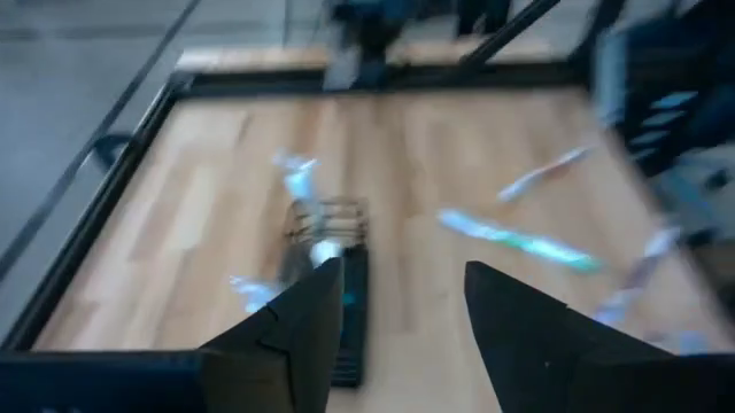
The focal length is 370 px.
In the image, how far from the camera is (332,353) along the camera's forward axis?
9.2 cm

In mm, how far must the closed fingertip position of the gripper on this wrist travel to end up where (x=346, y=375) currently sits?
314

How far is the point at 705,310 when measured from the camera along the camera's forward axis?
445mm

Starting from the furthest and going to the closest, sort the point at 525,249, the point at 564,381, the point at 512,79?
the point at 512,79 → the point at 525,249 → the point at 564,381

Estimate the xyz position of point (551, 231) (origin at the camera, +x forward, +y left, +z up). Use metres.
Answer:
(0.542, -0.265, -0.032)

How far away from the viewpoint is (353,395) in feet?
1.269

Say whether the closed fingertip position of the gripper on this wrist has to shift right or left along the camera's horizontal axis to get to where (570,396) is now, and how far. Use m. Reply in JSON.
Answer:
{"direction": "right", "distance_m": 0.022}

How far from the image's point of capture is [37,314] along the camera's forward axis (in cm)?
43.7

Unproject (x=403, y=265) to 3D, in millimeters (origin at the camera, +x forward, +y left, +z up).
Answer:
(506, -45, -76)

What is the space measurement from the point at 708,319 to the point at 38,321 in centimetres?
79.3

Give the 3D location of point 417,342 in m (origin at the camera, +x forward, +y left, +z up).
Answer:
(0.429, -0.054, -0.154)

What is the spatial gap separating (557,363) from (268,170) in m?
0.624

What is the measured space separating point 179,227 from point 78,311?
159 mm

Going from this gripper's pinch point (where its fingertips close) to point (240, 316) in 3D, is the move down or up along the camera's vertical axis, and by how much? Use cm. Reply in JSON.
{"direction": "down", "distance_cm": 11.1}

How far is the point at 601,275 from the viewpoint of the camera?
487mm

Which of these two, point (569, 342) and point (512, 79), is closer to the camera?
point (569, 342)

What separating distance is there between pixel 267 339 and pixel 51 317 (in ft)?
1.806

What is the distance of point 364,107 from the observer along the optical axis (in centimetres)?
77.0

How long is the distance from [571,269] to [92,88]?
2.939m

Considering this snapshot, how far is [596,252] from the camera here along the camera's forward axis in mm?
515

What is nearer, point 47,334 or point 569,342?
point 569,342

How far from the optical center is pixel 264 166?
648 millimetres

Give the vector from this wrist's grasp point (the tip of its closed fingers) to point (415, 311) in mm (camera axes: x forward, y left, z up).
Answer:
(348, -44, -106)

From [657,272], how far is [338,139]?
1.762 feet

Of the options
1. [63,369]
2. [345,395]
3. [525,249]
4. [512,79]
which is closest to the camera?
[63,369]

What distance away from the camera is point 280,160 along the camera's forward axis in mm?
662

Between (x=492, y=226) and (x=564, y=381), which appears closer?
(x=564, y=381)
